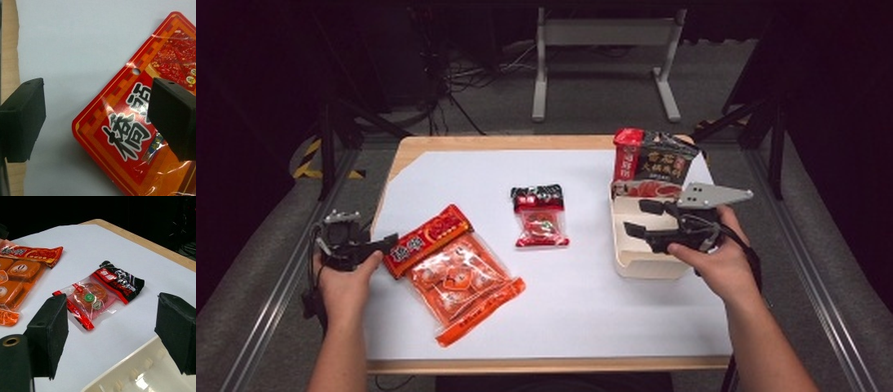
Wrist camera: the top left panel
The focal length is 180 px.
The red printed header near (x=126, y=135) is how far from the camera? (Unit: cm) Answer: about 13.5 cm
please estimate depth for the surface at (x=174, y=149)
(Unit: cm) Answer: about 9.0 cm
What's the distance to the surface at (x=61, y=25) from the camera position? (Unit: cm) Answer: about 17.6 cm
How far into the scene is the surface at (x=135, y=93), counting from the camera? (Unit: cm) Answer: about 15.4 cm
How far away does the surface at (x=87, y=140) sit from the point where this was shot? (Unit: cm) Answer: about 12.9 cm
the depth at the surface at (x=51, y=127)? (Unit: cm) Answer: about 13.1 cm
